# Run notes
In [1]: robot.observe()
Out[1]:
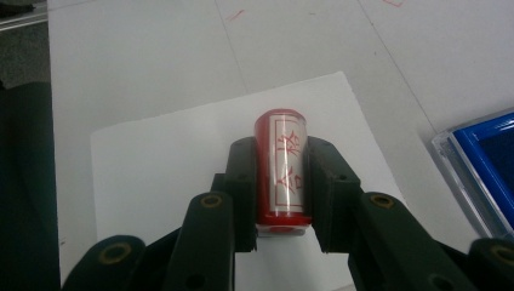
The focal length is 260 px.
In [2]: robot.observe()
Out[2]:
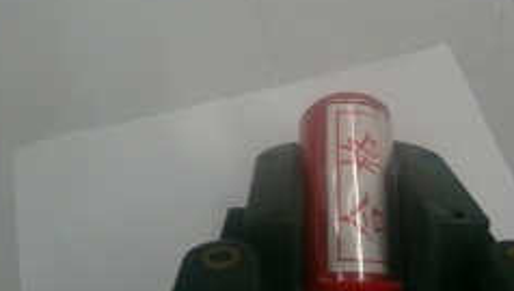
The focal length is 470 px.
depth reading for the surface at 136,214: 140 mm
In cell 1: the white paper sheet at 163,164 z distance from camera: 134 mm
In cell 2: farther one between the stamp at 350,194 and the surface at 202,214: the surface at 202,214
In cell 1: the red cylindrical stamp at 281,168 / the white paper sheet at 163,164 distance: 72 mm
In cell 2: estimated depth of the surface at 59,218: 143 mm
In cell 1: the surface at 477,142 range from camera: 123 mm
